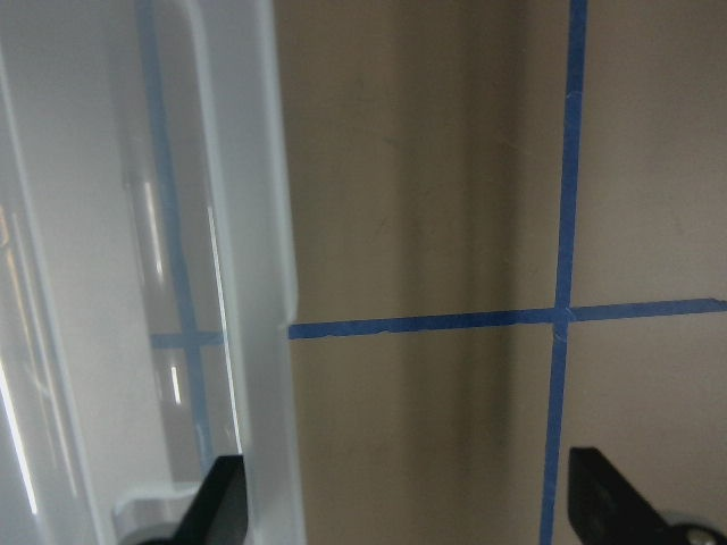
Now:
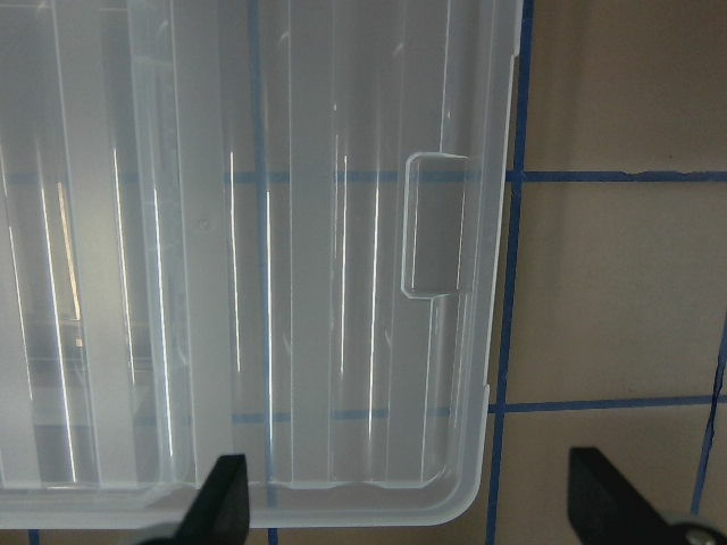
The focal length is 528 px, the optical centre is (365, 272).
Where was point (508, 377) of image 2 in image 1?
out of view
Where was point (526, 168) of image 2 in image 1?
[574, 304]
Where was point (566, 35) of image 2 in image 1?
[631, 114]
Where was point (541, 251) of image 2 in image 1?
[596, 410]
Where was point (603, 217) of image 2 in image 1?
[685, 360]
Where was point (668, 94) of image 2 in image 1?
out of view
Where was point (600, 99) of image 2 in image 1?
[682, 201]
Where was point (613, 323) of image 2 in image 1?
[697, 492]
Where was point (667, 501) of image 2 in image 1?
out of view
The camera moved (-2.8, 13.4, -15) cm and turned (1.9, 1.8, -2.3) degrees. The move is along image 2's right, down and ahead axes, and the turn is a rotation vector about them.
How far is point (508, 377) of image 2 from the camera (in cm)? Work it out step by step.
Match in image 1: out of view, so can't triangulate
Depth ≈ 54.4 cm
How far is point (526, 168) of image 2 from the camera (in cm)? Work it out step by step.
Match in image 1: (574, 304)
Lens distortion: small
Without the rotation = (574, 304) rotated by (-1.9, -1.8, 2.3) degrees = (554, 329)
Disparity in y = 329 - 168 = 161 px
Pixels from centre = 329 - 272 = 57 px
Depth = (focal length * move down - pixels from centre * move ahead) / disparity = (528 * 13.4 - 57 * (-15)) / 161 = (7075.2 - (-855)) / 161 = 7930.2 / 161 = 49.3 cm
